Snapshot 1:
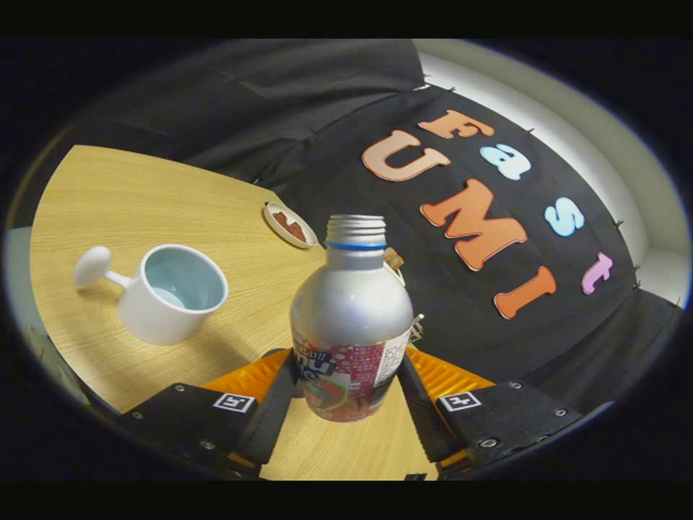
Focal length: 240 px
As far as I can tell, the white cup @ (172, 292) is 0.184 m from the camera.
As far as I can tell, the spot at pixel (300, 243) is 0.620 m from the camera.
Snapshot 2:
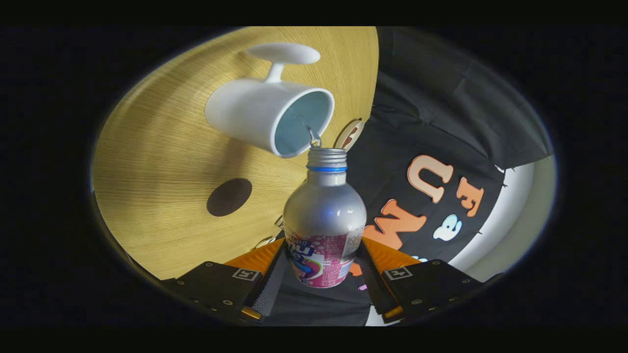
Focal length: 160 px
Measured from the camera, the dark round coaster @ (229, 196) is 0.239 m away.
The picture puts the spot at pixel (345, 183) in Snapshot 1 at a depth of 0.873 m.
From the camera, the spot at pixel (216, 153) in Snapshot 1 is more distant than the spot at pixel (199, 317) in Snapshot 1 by 0.569 m.
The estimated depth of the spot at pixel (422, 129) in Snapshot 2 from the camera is 0.738 m.
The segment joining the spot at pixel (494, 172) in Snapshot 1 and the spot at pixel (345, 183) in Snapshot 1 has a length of 0.589 m.
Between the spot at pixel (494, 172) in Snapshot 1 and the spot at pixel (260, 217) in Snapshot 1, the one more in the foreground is the spot at pixel (260, 217) in Snapshot 1.
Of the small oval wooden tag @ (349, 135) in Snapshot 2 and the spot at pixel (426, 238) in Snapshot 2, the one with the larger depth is the spot at pixel (426, 238) in Snapshot 2.
